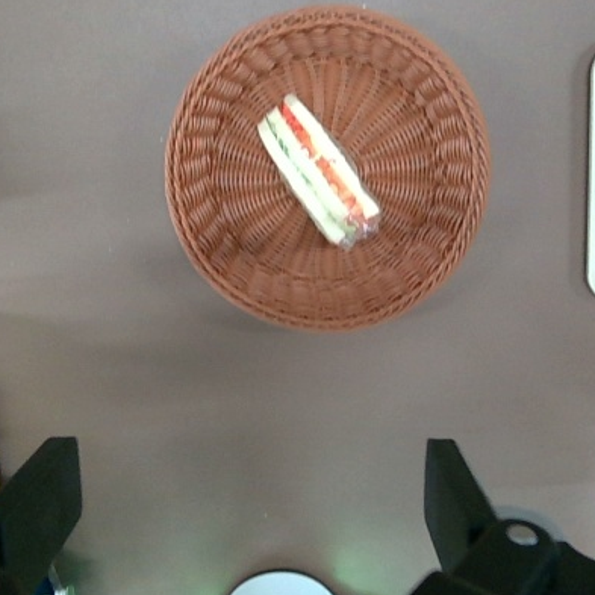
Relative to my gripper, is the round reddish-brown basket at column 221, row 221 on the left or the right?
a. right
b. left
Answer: b.
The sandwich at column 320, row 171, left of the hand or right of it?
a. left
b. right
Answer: b.
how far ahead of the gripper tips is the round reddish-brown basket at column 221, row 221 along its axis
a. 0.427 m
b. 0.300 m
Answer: a.
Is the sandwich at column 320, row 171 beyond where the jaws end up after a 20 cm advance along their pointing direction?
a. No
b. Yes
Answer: b.
